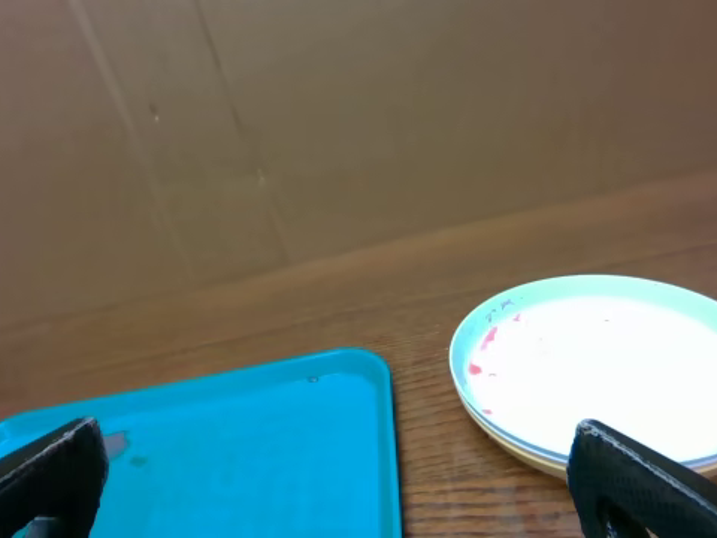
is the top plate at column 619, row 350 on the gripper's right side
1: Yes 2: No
1
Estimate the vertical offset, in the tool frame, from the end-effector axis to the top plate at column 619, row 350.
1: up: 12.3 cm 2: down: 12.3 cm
2
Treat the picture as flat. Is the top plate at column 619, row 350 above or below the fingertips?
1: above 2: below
1
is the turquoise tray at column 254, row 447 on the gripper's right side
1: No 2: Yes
1
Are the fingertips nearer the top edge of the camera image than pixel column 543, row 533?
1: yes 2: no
1
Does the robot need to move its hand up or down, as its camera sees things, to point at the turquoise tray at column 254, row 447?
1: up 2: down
2
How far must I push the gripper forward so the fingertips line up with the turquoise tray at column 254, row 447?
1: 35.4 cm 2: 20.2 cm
2
